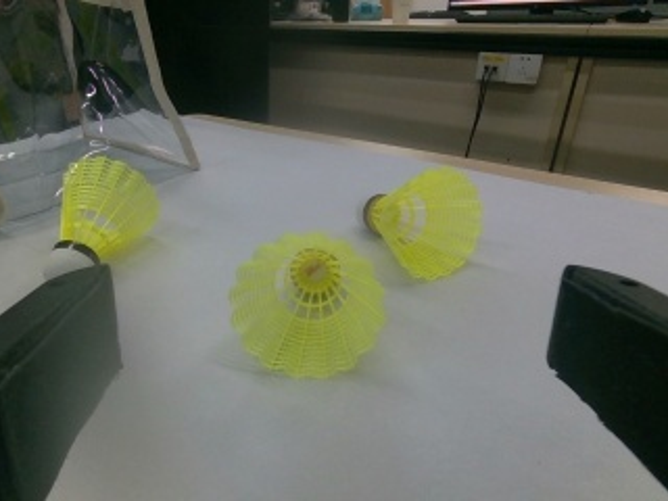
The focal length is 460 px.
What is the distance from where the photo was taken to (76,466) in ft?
0.502

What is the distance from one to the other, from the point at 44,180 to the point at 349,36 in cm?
140.4

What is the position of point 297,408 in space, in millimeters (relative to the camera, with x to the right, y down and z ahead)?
(-15, 64, 182)

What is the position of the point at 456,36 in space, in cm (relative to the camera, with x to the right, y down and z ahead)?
(36.9, -65.5, 142.0)

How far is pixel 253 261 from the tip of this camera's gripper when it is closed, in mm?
83

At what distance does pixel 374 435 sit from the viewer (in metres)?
0.172

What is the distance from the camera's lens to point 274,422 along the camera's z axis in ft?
0.573

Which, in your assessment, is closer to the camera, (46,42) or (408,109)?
(46,42)

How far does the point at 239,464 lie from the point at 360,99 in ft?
5.336

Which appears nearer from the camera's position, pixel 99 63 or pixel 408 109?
pixel 99 63

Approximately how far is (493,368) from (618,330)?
0.133 metres

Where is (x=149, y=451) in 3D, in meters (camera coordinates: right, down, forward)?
(-0.068, 0.074, 0.160)

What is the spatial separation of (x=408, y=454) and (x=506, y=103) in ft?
4.783

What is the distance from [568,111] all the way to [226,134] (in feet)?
3.875

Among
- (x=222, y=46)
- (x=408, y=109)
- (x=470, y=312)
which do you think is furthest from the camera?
(x=408, y=109)

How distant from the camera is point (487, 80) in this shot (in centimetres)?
141.7

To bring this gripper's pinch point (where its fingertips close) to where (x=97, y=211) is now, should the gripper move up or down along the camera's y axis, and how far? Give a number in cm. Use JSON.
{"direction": "up", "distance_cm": 3.0}

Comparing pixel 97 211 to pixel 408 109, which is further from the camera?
pixel 408 109

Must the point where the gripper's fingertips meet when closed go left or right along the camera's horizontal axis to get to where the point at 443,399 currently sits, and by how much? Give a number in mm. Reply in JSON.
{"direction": "right", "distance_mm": 46}

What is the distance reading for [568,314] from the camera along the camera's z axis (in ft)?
0.304

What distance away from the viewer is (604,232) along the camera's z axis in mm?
327

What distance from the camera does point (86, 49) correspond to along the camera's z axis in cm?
33.6

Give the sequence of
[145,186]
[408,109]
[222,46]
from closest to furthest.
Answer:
[145,186], [222,46], [408,109]

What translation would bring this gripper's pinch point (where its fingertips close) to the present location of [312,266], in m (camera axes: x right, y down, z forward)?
(-0.010, 0.002, 0.124)

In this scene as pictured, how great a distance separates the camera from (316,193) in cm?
38.3

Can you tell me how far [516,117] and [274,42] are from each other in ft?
3.062

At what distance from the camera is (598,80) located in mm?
1305
